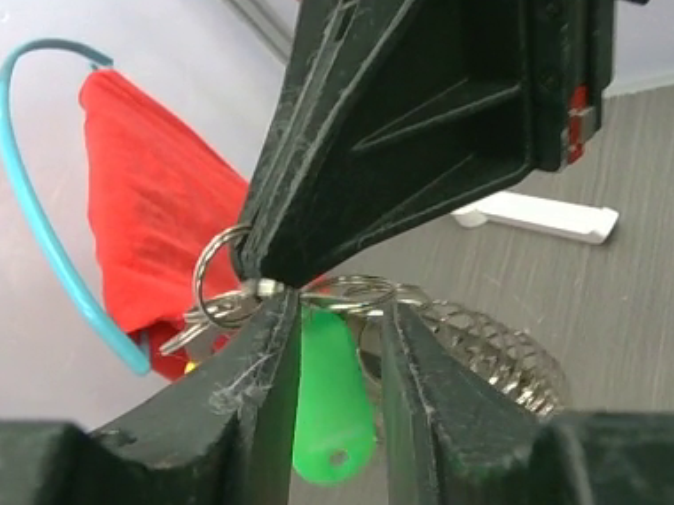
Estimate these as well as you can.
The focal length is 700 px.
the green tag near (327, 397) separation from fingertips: 0.8 inches.
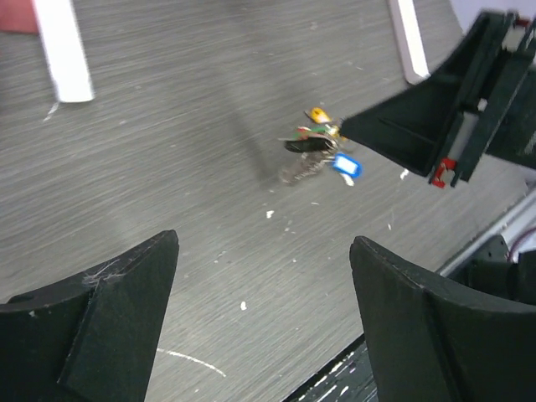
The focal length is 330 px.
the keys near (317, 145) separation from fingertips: 5.9 inches.
